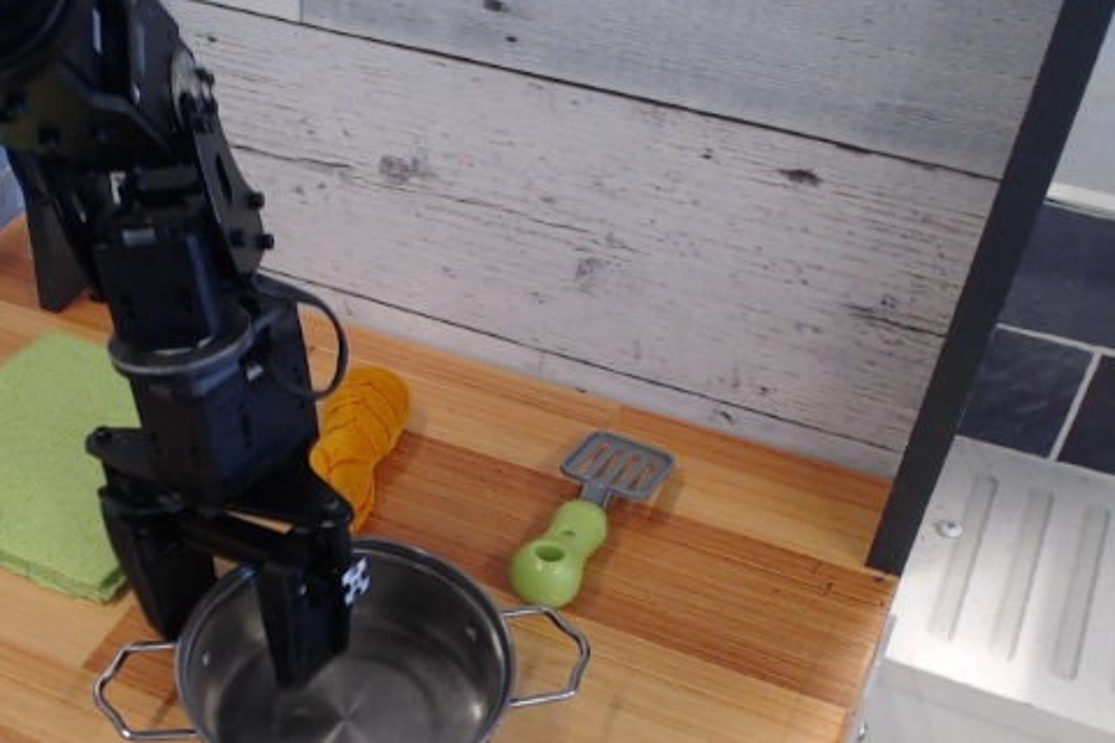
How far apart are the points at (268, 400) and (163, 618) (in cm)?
9.0
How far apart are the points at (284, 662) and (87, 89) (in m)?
0.179
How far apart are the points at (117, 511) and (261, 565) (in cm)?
5.9
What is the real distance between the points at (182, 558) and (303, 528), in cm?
6.8
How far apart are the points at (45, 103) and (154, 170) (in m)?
0.092
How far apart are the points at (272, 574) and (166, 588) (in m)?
0.067
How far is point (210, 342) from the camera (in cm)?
37.8
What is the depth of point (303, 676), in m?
0.421
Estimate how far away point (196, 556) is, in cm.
46.0
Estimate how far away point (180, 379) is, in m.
0.381
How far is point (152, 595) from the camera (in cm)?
44.8
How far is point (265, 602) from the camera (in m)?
0.407
